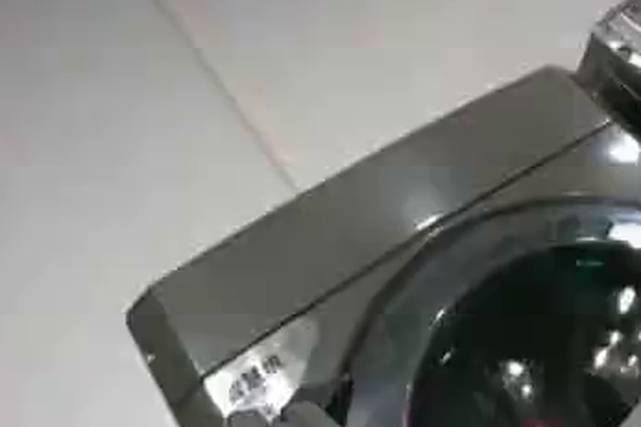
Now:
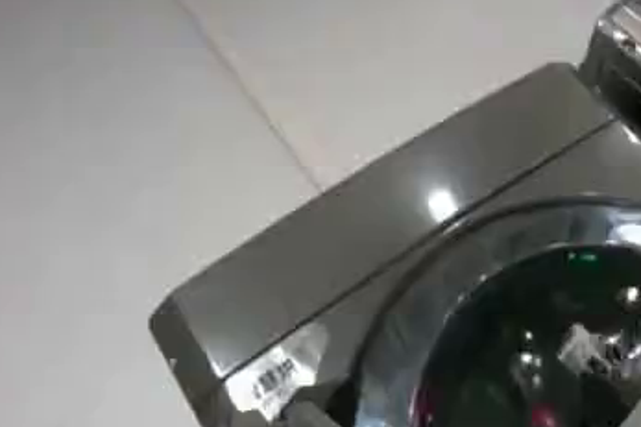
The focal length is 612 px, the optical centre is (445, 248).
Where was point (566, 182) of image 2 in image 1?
[564, 181]
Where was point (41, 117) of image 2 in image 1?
[17, 120]
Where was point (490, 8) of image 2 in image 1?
[478, 26]
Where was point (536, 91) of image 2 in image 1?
[532, 93]
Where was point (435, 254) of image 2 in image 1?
[426, 252]
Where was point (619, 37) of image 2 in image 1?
[615, 44]
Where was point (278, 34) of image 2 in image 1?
[265, 45]
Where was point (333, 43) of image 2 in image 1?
[321, 56]
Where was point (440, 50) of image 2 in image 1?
[428, 66]
